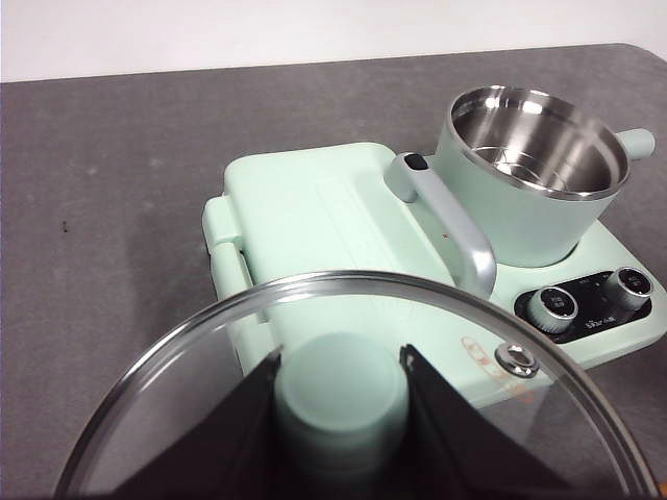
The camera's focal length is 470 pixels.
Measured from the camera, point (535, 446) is sixteen centimetres away.
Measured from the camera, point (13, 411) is thirty-three centimetres away.
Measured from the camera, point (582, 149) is forty-four centimetres away.
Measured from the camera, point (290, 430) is ten centimetres away.
